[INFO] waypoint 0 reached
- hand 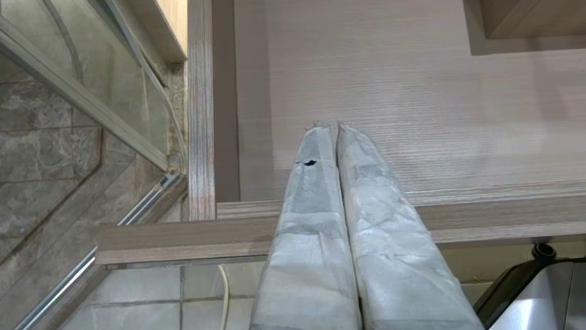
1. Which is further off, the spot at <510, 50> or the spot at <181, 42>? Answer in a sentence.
The spot at <181, 42> is the more distant one.
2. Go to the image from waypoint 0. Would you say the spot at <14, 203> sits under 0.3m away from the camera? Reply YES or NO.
NO
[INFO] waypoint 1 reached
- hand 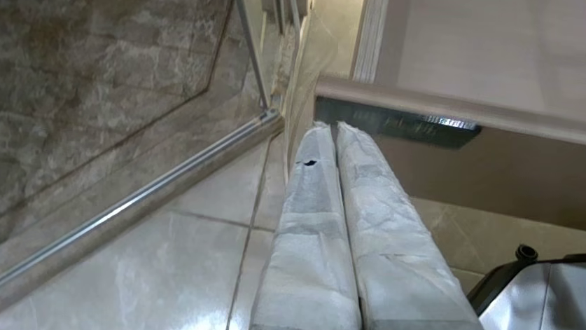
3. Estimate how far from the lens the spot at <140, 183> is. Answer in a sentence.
I'd estimate 0.69m.
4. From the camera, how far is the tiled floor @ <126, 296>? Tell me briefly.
0.68m.
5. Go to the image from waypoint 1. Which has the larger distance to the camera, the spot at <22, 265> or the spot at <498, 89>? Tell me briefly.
Looks like the spot at <22, 265>.
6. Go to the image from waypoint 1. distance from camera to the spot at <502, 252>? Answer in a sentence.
It's 0.68m away.
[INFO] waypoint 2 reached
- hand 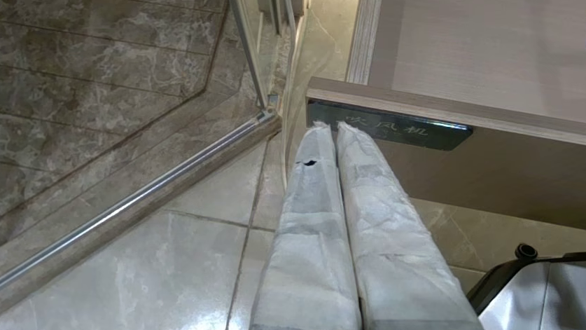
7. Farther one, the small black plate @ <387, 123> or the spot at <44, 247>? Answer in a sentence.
The spot at <44, 247> sits farther back.
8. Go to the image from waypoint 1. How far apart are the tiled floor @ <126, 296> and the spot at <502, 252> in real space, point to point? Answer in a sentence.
My estimate is 0.56m.
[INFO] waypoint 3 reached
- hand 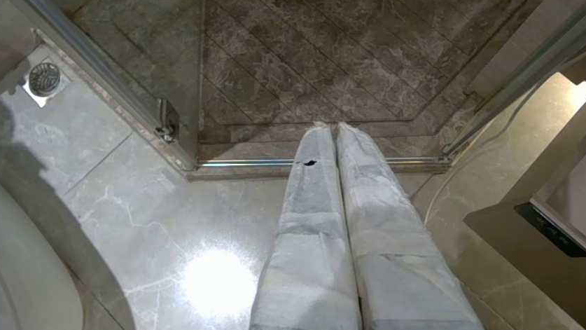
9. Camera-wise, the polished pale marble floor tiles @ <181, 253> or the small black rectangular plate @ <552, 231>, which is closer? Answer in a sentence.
The small black rectangular plate is closest.
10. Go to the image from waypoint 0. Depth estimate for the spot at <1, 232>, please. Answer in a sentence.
It's roughly 0.65m from the lens.
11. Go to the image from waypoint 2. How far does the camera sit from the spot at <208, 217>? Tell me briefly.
About 0.71m.
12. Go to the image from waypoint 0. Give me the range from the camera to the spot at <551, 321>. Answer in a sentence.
The camera is 0.40m from the spot at <551, 321>.
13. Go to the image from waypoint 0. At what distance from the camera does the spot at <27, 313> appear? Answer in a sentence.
I'd estimate 0.61m.
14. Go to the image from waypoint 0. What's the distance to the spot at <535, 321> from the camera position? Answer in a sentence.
I'd say 0.40m.
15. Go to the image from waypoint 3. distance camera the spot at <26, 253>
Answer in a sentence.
The camera is 0.88m from the spot at <26, 253>.
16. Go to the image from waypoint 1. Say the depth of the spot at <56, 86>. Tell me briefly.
0.74m.
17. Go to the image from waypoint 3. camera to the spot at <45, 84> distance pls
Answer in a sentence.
It's about 1.11m away.
